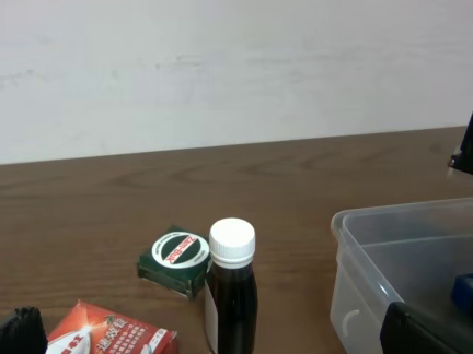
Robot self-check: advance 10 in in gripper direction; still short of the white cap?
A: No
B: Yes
A: No
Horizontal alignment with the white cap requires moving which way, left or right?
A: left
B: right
B: right
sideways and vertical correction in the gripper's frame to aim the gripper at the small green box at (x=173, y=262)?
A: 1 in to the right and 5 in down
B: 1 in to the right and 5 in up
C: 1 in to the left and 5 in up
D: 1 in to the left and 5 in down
D: 1 in to the left and 5 in down
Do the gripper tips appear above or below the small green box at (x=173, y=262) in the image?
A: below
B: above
A: below
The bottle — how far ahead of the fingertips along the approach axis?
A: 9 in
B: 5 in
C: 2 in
B: 5 in
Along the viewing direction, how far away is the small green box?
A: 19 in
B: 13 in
B: 13 in
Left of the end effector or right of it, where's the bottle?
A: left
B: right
B: right
